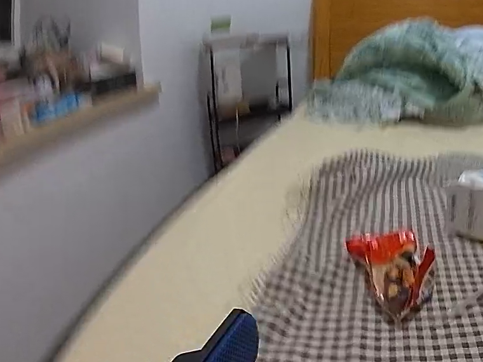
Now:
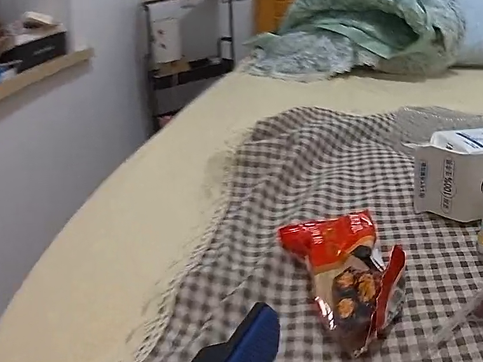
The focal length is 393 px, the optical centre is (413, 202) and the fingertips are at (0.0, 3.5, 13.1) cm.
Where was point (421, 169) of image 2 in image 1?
[451, 200]
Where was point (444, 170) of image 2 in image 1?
[468, 201]
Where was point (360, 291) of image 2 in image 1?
[403, 280]
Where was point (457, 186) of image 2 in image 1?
[477, 212]
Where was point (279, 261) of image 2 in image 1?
[345, 260]
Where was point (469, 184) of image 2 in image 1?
out of view
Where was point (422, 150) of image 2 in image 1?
[452, 186]
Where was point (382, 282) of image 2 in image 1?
[417, 272]
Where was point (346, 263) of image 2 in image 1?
[394, 261]
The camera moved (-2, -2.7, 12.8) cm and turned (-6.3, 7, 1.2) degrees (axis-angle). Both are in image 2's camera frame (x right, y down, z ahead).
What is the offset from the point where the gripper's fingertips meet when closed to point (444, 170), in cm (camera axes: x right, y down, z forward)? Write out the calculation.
Same point in image 1: (468, 201)
Lens distortion: small
With the camera's turn undone = (468, 201) rotated by (6.3, -7, -1.2) degrees = (419, 157)
Disparity in x = 419 - 444 = -25 px
Pixels from centre = 419 - 413 = 6 px
Depth = (focal length * move right - pixels from centre * move ahead) / disparity = (393 * (-2) - 6 * 12.8) / (-25) = (-786 - 76.8) / (-25) = -862.8 / (-25) = 34.5 cm
Right of the camera = (x - centre x) * depth / focal length = (444 - 413) * 34.5 / 393 = 2.7 cm
Down from the camera = (y - centre y) * depth / focal length = (170 - 202) * 34.5 / 393 = -2.8 cm
Offset = (right, down, depth) - fingertips = (2.7, -2.8, 34.5) - (0.0, 3.5, 13.1) = (2.7, -6.3, 21.4) cm
Between the fingers? no
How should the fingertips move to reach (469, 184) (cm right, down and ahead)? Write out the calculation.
Same point in image 1: out of view, so can't triangulate
Depth by eye: about 35.5 cm
Right of the camera = (x - centre x) * depth / focal length = (469 - 413) * 35.5 / 393 = 5.1 cm
Down from the camera = (y - centre y) * depth / focal length = (184 - 202) * 35.5 / 393 = -1.6 cm
Offset = (right, down, depth) - fingertips = (5.1, -1.6, 35.5) - (0.0, 3.5, 13.1) = (5.1, -5.1, 22.4) cm
Between the fingers? no
